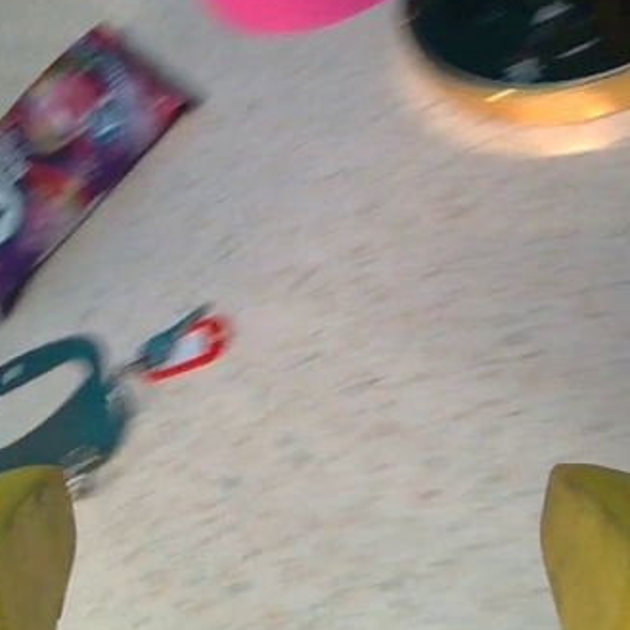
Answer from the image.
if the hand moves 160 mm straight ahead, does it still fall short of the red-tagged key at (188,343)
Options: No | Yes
Yes

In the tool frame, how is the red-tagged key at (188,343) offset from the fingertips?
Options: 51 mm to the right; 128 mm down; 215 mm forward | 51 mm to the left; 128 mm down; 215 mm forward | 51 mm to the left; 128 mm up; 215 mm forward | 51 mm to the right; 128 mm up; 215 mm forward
51 mm to the left; 128 mm down; 215 mm forward

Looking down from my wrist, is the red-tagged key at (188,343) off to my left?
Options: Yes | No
Yes

